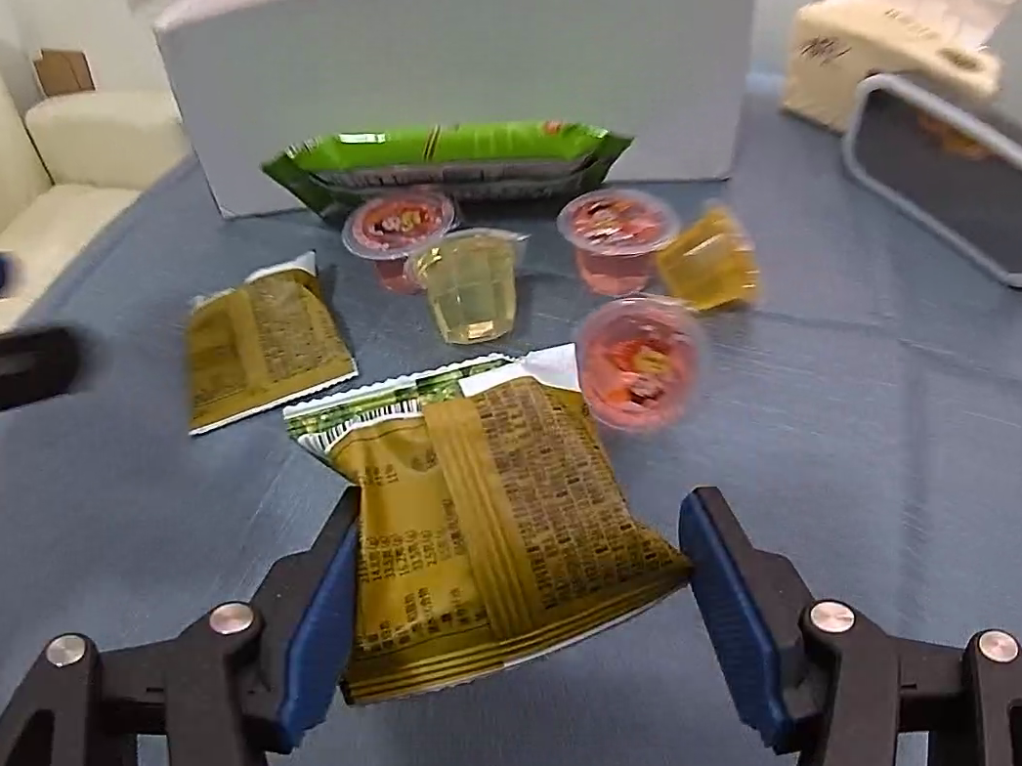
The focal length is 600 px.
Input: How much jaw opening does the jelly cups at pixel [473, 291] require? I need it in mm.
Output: around 39 mm
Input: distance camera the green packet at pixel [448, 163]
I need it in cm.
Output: around 23.4 cm
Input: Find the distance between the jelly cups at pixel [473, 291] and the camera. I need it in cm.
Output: around 21.9 cm
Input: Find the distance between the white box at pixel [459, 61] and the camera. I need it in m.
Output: around 0.249 m
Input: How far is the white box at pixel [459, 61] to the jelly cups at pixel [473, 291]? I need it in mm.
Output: around 113 mm
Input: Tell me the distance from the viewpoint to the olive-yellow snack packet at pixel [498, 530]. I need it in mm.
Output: around 101 mm
